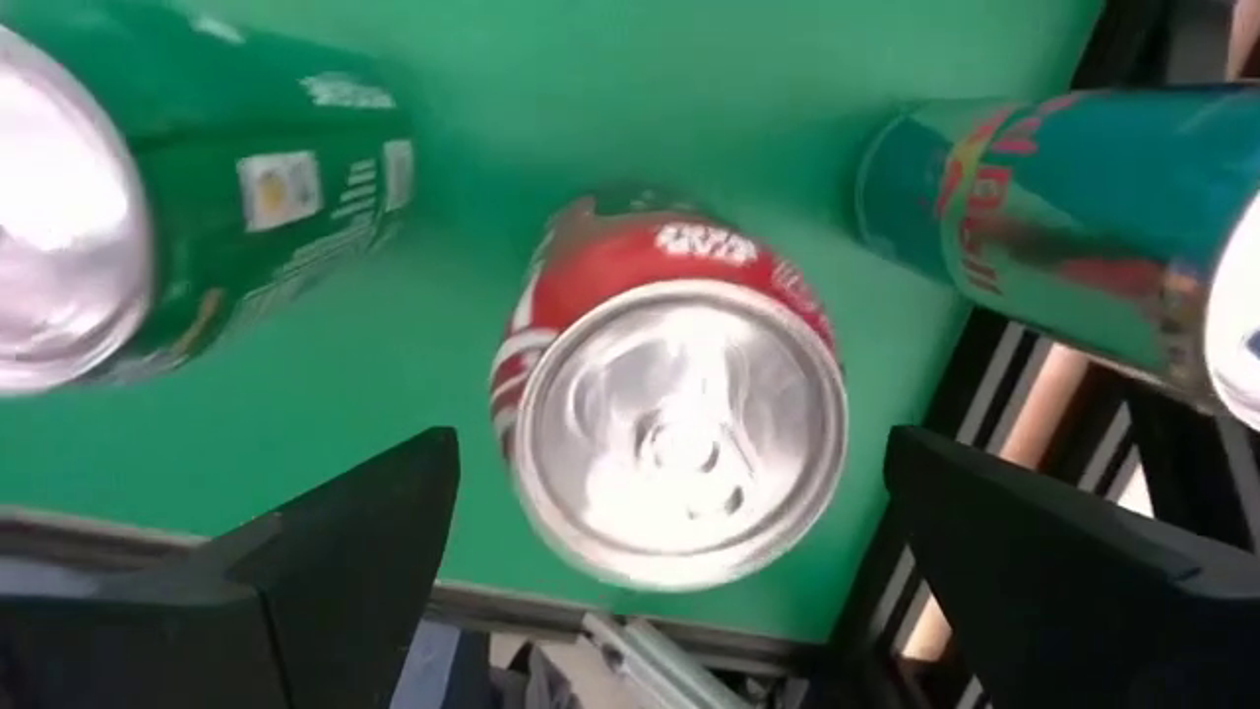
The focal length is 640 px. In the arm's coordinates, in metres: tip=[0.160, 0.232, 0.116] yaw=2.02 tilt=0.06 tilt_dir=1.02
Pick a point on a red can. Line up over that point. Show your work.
Red can: pixel (676, 418)
Going straight down, the gripper lands at: (688, 456)
Offset right in the picture: about -0.003 m
Offset up in the picture: about 0.009 m
Picture right, in the arm's axes = (cos(yaw), sin(yaw)) = (cos(2.02), sin(2.02)) = (-0.434, 0.901)
Picture up, in the arm's axes = (-sin(yaw), cos(yaw)) = (-0.901, -0.434)
Move = offset right * picture right + offset up * picture up = -0.003 * (-0.434, 0.901) + 0.009 * (-0.901, -0.434) = (-0.007, -0.007) m
Target = tip + move = (0.160, 0.232) + (-0.007, -0.007) = (0.153, 0.225) m
Length of the move = sqrt((-0.007)^2 + (-0.007)^2) = 0.010 m
Lined up already (within 0.02 m)? 0.010 < 0.02, so yes
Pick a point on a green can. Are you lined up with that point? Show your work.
Green can: pixel (197, 197)
Going straight down, the gripper lands at: (688, 456)
Offset right in the picture: about -0.074 m
Offset up in the picture: about 0.043 m
Picture right, in the arm's axes = (cos(yaw), sin(yaw)) = (cos(2.02), sin(2.02)) = (-0.434, 0.901)
Picture up, in the arm's axes = (-sin(yaw), cos(yaw)) = (-0.901, -0.434)
Move = offset right * picture right + offset up * picture up = -0.074 * (-0.434, 0.901) + 0.043 * (-0.901, -0.434) = (-0.007, -0.085) m
Target = tip + move = (0.160, 0.232) + (-0.007, -0.085) = (0.153, 0.147) m
Length of the move = sqrt((-0.007)^2 + (-0.085)^2) = 0.085 m
Lined up (within 0.02 m)? 0.085 >= 0.02, so no
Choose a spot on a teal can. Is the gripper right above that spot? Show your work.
Teal can: pixel (1066, 235)
Going straight down, the gripper lands at: (688, 456)
Offset right in the picture: about 0.067 m
Offset up in the picture: about 0.034 m
Picture right, in the arm's axes = (cos(yaw), sin(yaw)) = (cos(2.02), sin(2.02)) = (-0.434, 0.901)
Picture up, in the arm's axes = (-sin(yaw), cos(yaw)) = (-0.901, -0.434)
Move = offset right * picture right + offset up * picture up = 0.067 * (-0.434, 0.901) + 0.034 * (-0.901, -0.434) = (-0.060, 0.046) m
Target = tip + move = (0.160, 0.232) + (-0.060, 0.046) = (0.100, 0.278) m
Length of the move = sqrt((-0.060)^2 + 0.046^2) = 0.076 m
Lined up (within 0.02 m)? 0.076 >= 0.02, so no
